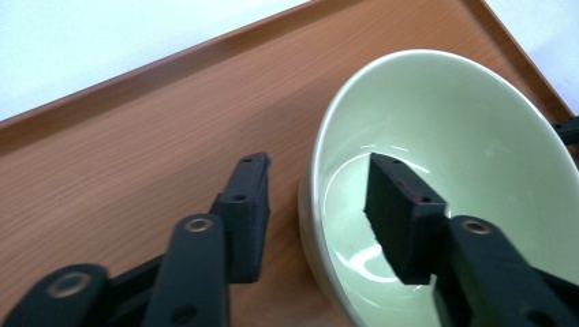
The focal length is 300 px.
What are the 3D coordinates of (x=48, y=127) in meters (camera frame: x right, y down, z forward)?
(-0.104, -0.016, 0.127)

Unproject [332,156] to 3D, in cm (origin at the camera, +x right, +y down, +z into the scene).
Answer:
(2.1, -0.4, 14.7)

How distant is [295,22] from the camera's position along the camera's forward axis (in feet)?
0.587

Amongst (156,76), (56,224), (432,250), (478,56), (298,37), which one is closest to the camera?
(432,250)

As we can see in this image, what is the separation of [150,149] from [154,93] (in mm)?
29

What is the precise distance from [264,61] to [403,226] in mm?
127

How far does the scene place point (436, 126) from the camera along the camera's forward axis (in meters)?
0.151

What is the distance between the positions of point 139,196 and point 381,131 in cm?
12.1

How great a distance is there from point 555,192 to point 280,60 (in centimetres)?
14.8

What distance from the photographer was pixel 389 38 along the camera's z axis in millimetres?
203

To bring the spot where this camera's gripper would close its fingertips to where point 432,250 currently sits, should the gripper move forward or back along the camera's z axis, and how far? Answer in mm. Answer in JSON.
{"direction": "back", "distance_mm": 39}

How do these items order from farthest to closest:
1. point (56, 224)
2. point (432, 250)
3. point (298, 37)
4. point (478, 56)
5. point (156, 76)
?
point (478, 56)
point (298, 37)
point (156, 76)
point (56, 224)
point (432, 250)

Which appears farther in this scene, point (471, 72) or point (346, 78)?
point (346, 78)

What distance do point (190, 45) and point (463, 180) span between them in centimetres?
16.4

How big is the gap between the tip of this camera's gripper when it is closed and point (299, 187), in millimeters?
28

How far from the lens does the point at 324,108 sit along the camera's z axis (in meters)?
0.173

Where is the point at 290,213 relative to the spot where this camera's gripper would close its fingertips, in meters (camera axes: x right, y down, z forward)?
(-0.009, 0.018, 0.037)

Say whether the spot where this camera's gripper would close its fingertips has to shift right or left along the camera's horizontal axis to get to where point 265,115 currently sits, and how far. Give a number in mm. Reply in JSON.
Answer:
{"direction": "left", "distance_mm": 23}

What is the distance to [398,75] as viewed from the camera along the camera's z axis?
127 mm

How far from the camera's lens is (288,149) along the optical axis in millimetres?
160

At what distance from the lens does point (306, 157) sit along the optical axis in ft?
0.530

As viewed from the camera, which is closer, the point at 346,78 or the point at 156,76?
the point at 156,76

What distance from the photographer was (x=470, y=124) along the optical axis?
0.468 feet

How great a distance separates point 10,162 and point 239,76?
4.24 inches

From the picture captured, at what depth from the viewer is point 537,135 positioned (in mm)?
128

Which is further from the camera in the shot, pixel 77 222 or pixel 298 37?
pixel 298 37

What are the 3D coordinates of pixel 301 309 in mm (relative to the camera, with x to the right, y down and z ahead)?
(5, 69, 139)
